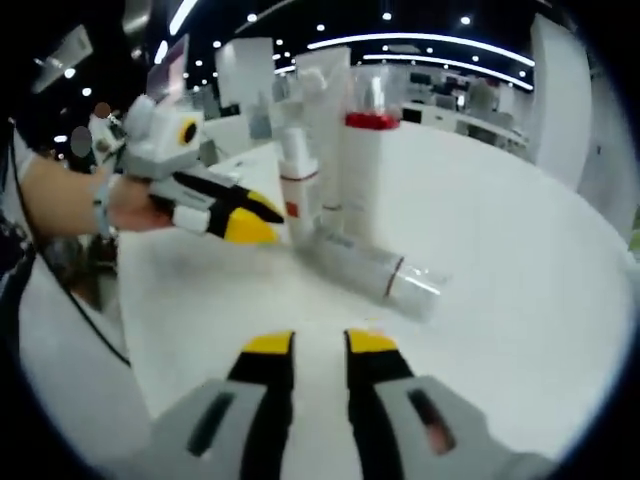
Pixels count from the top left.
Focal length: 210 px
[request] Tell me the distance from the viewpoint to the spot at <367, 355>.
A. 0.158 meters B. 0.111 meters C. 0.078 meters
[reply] C
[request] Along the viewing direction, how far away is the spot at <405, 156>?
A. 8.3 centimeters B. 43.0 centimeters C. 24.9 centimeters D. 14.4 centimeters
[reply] B
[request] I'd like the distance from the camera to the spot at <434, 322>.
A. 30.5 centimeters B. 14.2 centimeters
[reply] B
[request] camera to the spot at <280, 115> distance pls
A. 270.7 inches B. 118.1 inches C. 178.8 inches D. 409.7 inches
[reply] B
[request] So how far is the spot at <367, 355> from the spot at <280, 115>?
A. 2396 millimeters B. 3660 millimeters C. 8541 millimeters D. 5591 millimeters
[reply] B
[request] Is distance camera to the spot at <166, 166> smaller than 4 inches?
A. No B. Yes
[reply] A
